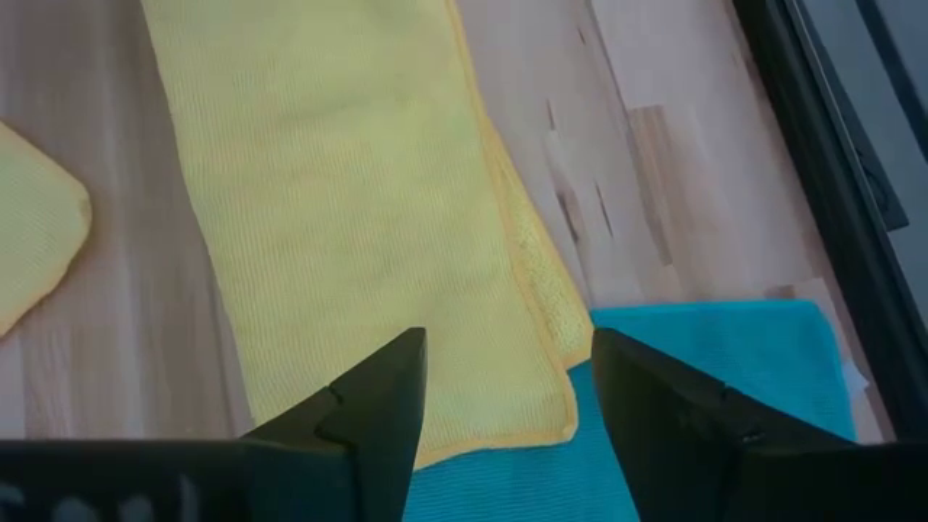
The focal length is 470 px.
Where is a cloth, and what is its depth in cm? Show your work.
Location: (374, 237)
Endpoints: (211, 261), (515, 174)
Apparent size = √((515 − 211)² + (261 − 174)²) = 316 px
Real size ≈ 15.4 cm
Distance = focal length × real size ÷ apparent size = 470 × 15.4 ÷ 316 = 22.9 cm
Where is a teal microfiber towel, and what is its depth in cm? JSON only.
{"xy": [759, 342], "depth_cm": 24.5}
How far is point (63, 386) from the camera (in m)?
0.197
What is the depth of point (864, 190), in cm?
25.7
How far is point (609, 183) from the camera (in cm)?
25.6
